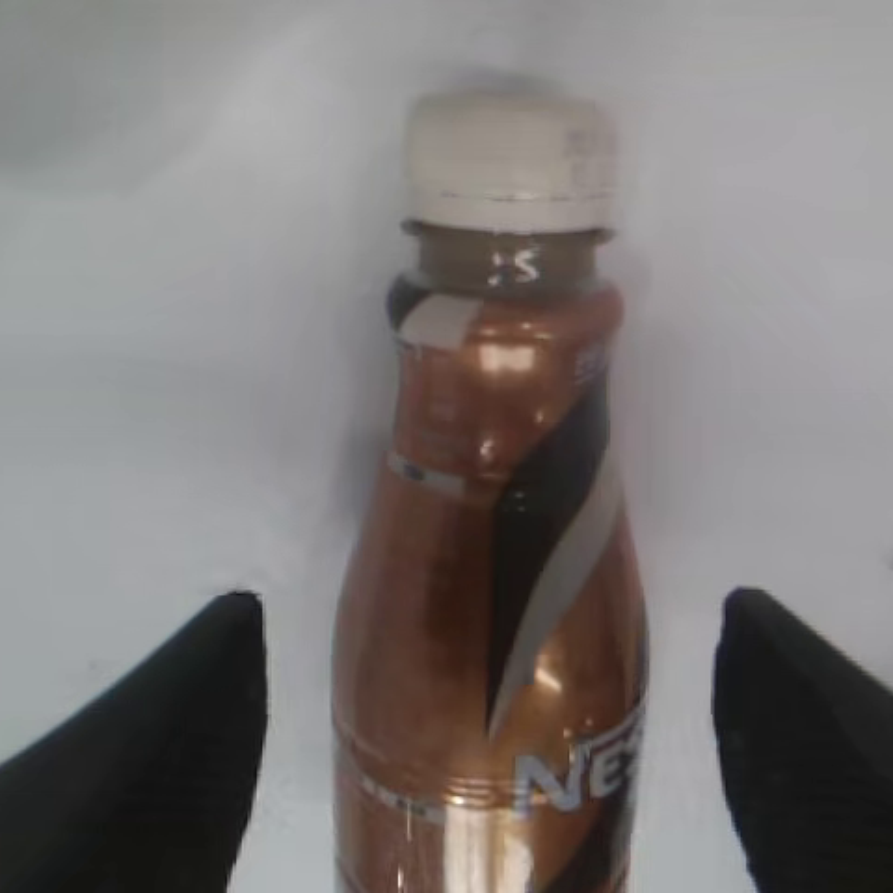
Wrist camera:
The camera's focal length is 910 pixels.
**Question:** What forward advance puts the fingertips level with the bottle at pixel column 493, row 627 in millimeters? Format: JSON
**Answer:** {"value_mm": 14}

